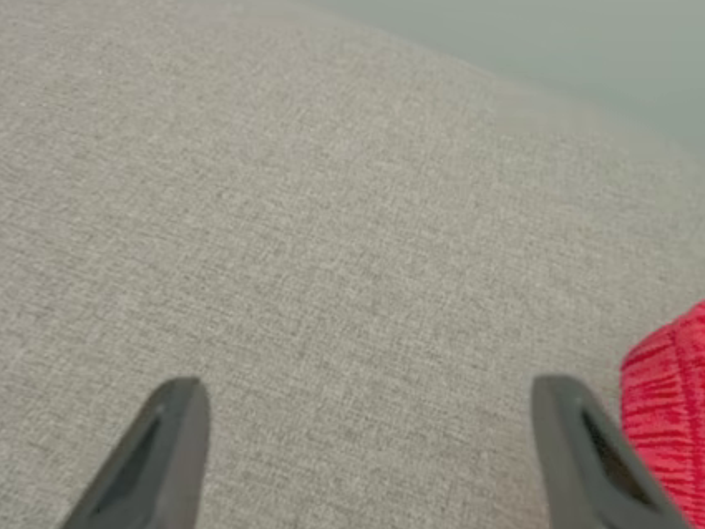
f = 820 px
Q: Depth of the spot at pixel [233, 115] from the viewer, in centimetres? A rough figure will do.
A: about 31 cm
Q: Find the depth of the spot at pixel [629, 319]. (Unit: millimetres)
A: about 263 mm
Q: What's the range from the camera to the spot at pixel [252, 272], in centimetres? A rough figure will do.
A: about 24 cm
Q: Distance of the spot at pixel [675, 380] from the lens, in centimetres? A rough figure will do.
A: about 16 cm
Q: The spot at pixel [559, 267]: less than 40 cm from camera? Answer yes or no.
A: yes
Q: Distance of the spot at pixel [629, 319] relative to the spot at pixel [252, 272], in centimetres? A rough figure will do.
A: about 12 cm
